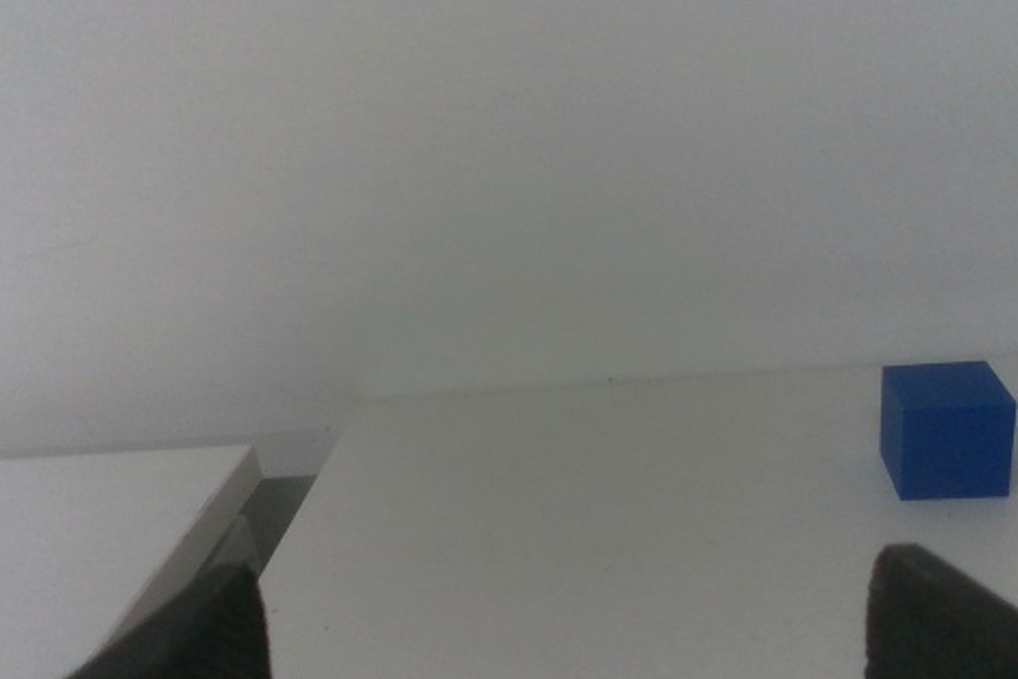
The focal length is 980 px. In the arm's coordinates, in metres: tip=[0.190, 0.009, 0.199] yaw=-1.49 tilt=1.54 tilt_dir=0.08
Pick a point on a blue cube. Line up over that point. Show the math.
Blue cube: at (945, 427)
Going straight down, the gripper lands: below the image
Gap right in the image ≈ 0.176 m
Gap up in the image ≈ 0.317 m
Image right, in the arm's axes = (cos(yaw), sin(yaw)) = (cos(-1.49), sin(-1.49)) = (0.081, -0.997)
Image up, in the arm's axes = (-sin(yaw), cos(yaw)) = (0.997, 0.081)
Move = gap right × image right + gap up × image up = 0.176 × (0.081, -0.997) + 0.317 × (0.997, 0.081) = (0.330, -0.150) m
Goal = tip + move = (0.190, 0.009) + (0.330, -0.150) = (0.520, -0.141) m
Length of the move = √(0.330² + (-0.150)²) = 0.362 m
Already lined up (within 0.02 m)? 0.362 ≥ 0.02, so no
